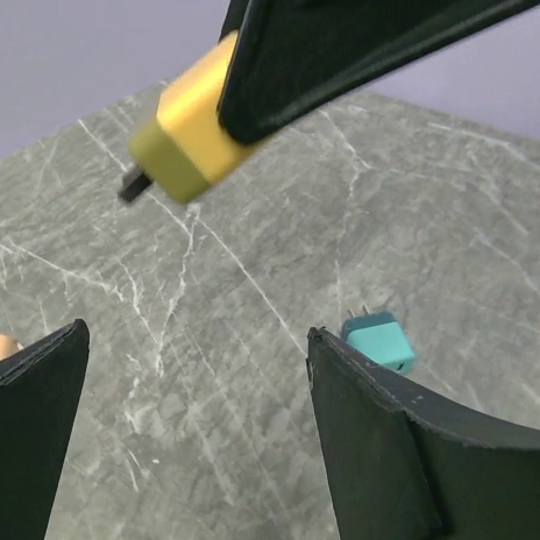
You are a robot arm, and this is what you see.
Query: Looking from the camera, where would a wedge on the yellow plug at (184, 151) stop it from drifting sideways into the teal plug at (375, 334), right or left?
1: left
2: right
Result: 2
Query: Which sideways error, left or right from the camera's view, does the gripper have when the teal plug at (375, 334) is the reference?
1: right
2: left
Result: 2
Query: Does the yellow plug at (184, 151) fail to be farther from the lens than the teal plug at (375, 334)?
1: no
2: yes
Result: 2
